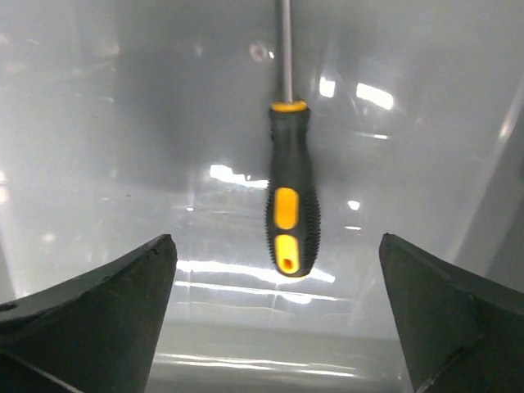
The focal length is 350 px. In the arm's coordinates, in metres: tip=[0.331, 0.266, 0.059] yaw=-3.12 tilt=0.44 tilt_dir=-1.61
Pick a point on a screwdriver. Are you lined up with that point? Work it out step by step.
Screwdriver: at (292, 214)
Where the gripper would land: (278, 218)
Gap right in the picture: about 0.007 m
Gap up in the picture: about 0.002 m
Picture right, in the arm's axes = (cos(yaw), sin(yaw)) = (cos(-3.12), sin(-3.12)) = (-1.000, -0.022)
Picture up, in the arm's axes = (-sin(yaw), cos(yaw)) = (0.022, -1.000)
Move = gap right * picture right + gap up * picture up = 0.007 * (-1.000, -0.022) + 0.002 * (0.022, -1.000) = (-0.007, -0.002) m
New position = tip + move = (0.331, 0.266) + (-0.007, -0.002) = (0.324, 0.264) m
Distance to move = sqrt((-0.007)^2 + (-0.002)^2) = 0.007 m
Lined up (within 0.02 m)? 0.007 < 0.02, so yes
